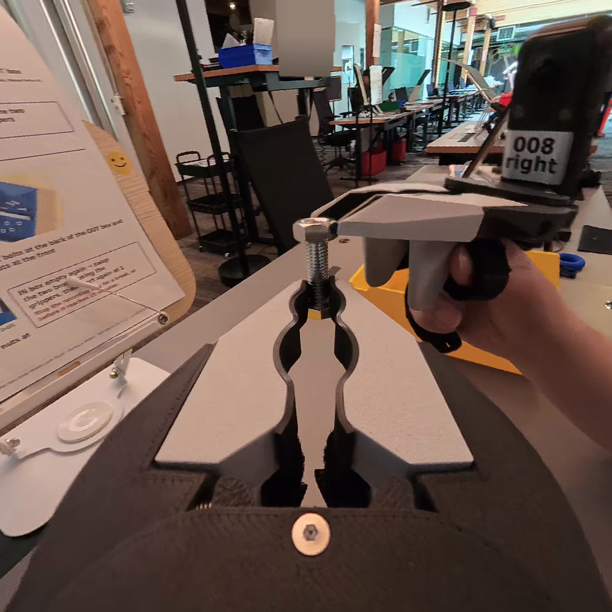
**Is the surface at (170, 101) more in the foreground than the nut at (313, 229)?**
no

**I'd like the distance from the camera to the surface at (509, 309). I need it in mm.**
I'd estimate 214 mm.

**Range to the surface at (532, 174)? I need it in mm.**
201 mm, roughly.

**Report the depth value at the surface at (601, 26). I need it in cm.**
Estimated at 14.8 cm.

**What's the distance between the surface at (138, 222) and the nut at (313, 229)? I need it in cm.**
Straight line: 32.9 cm.

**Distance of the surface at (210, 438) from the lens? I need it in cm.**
The camera is 7.0 cm from the surface at (210, 438).

